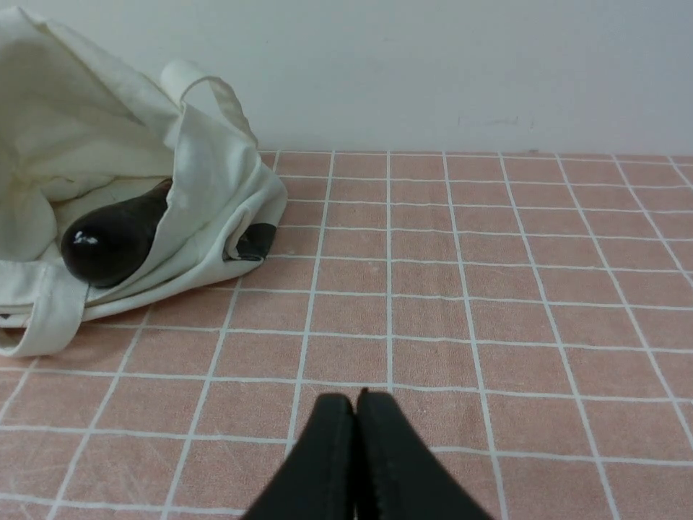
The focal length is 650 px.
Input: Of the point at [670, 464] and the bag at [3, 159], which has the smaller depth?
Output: The point at [670, 464]
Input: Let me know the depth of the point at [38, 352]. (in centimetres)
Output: Roughly 34.5 centimetres
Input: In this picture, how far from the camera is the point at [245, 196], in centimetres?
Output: Roughly 43.3 centimetres
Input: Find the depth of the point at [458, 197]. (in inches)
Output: Roughly 20.9 inches
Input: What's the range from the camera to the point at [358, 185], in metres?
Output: Roughly 0.542 metres
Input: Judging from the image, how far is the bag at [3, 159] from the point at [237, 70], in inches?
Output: Roughly 8.5 inches
